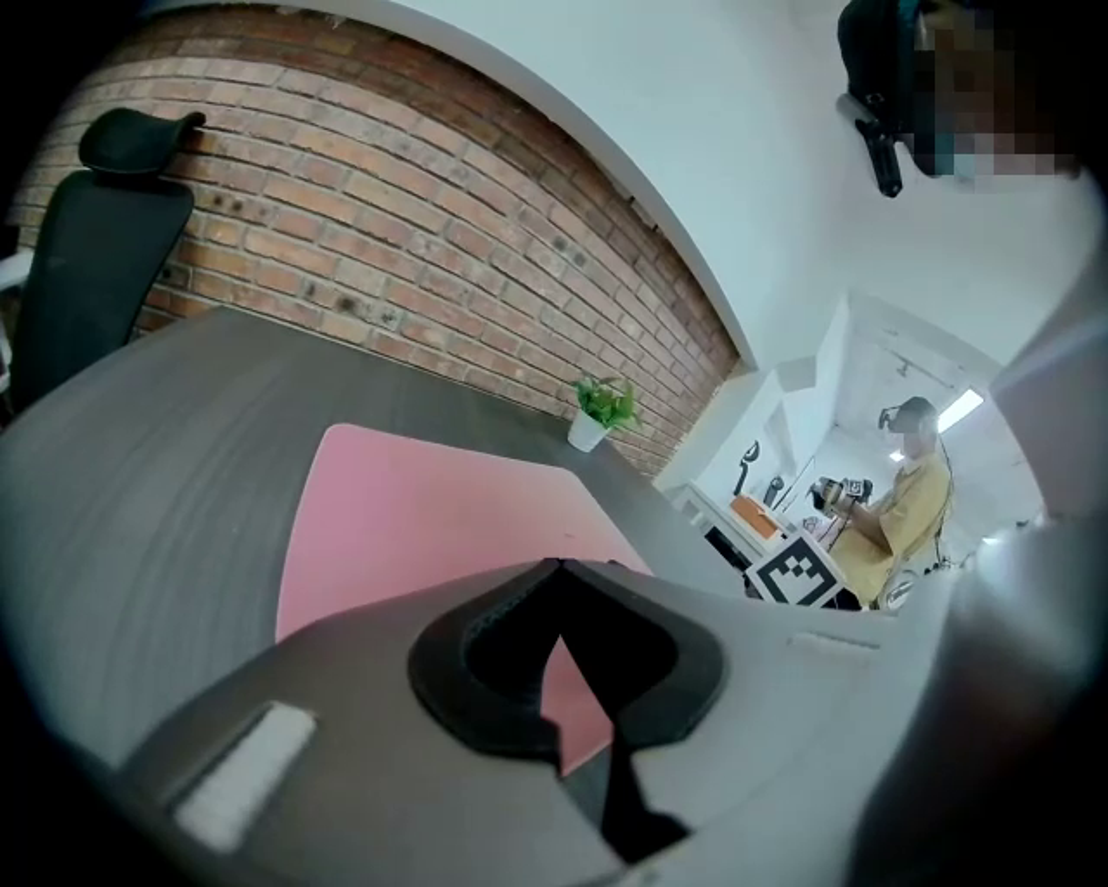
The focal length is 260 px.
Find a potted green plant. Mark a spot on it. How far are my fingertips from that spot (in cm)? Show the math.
Where the fingertips would meet: at (574, 556), depth ≈ 11.0 cm
Potted green plant: at (606, 402), depth ≈ 69.8 cm
Ahead = object depth − fingertip depth = 69.8 − 11.0 = 58.8 cm
Right of the fingertips ≈ 13.0 cm
Down from the fingertips ≈ -14.6 cm
Straight-line distance = √(ahead² + right² + down²) = √(58.8² + 13.0² + (-14.6)²) = 62.0 cm
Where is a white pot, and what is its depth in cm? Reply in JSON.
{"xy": [586, 432], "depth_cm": 69.2}
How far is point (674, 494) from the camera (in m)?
1.287
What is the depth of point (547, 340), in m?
0.713
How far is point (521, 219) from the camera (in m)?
0.507
